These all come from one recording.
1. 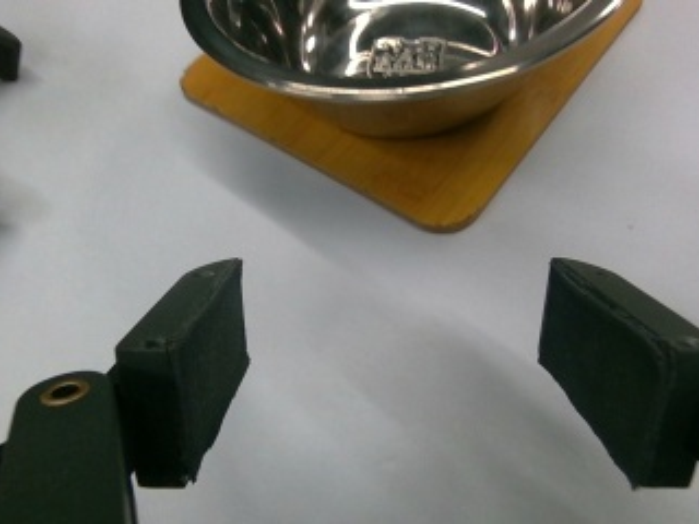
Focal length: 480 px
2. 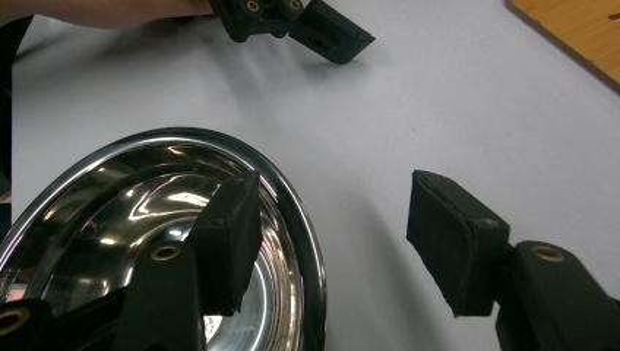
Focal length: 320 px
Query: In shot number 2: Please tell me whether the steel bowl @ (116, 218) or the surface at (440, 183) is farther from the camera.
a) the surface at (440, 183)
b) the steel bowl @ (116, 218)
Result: b)
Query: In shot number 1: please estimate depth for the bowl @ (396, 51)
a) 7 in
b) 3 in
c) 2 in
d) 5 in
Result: a)
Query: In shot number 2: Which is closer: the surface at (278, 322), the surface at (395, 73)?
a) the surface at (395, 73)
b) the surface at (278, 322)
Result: b)
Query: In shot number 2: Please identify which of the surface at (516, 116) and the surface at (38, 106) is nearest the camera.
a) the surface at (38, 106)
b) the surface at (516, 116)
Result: b)
